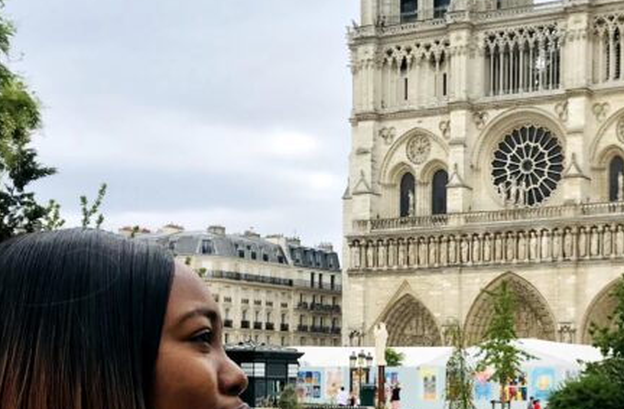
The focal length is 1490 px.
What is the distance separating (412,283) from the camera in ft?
184

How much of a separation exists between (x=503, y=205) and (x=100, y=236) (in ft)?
181

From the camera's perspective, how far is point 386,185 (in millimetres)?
58180

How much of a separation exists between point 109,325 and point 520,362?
32114 mm

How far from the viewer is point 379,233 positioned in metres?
57.3

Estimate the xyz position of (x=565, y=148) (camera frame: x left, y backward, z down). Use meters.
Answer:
(-9.23, -53.94, -2.05)

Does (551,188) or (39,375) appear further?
(551,188)

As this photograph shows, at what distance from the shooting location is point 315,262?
75.6 metres

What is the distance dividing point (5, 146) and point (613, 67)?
42023mm

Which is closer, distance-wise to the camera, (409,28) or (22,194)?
(22,194)

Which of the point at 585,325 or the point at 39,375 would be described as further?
the point at 585,325

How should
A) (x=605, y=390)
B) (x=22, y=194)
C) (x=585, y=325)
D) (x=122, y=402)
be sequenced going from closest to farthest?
(x=122, y=402) → (x=22, y=194) → (x=605, y=390) → (x=585, y=325)

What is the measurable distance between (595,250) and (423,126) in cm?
919

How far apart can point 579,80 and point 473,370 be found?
2429 centimetres

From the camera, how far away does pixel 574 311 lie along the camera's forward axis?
51.9 m

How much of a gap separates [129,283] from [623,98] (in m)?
52.6

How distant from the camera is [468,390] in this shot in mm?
29839

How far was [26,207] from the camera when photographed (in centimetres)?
1845

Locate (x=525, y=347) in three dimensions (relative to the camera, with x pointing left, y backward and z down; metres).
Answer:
(-4.89, -34.14, 3.28)

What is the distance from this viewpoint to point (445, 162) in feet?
187

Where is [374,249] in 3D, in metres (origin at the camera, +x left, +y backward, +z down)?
(-2.42, -57.41, 1.72)

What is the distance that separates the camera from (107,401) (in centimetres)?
141

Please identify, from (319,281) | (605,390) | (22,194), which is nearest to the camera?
(22,194)
